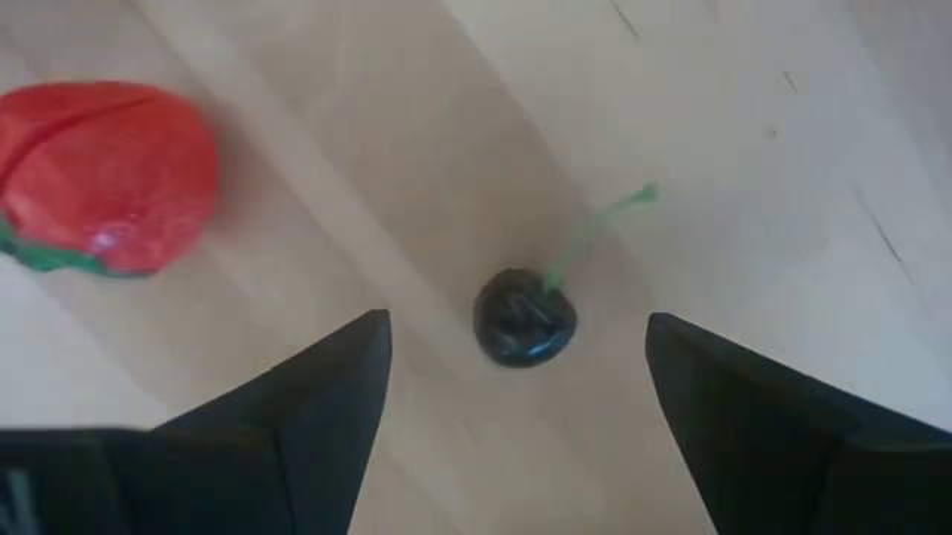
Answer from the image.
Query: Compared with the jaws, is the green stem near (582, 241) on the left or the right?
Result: Right
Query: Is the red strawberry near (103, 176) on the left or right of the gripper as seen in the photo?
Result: Left
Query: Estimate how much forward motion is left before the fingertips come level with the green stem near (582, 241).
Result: 0.020 metres
